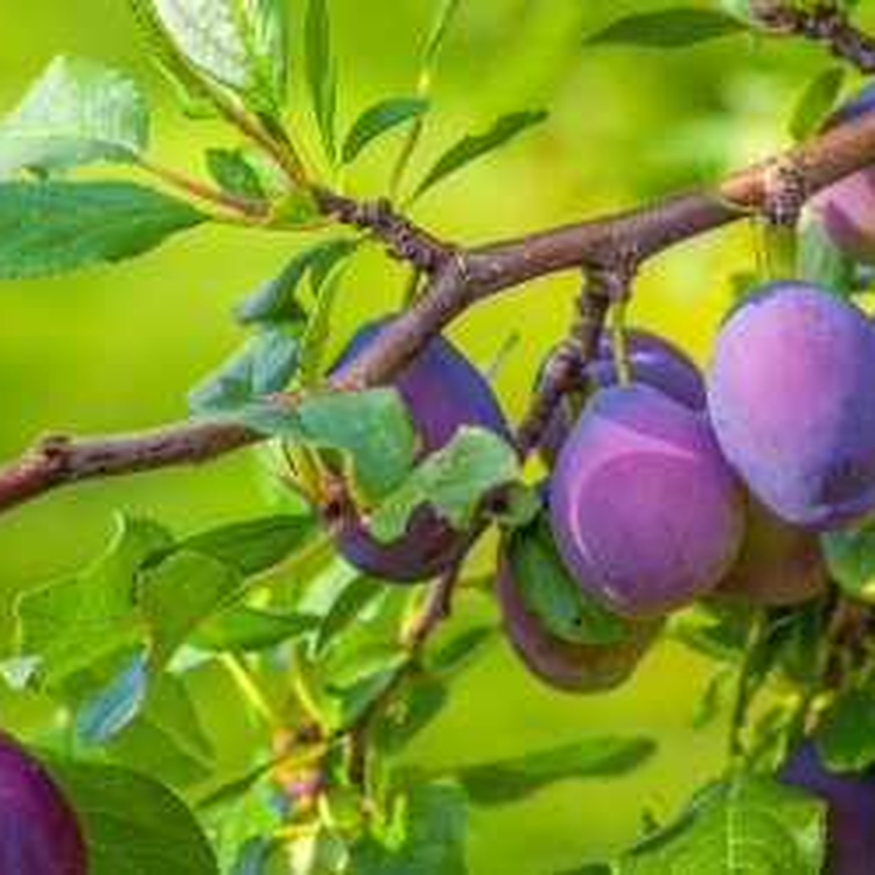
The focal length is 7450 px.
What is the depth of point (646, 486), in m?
1.35
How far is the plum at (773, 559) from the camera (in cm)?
139.2
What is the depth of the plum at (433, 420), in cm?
135.8
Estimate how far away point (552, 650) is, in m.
1.43
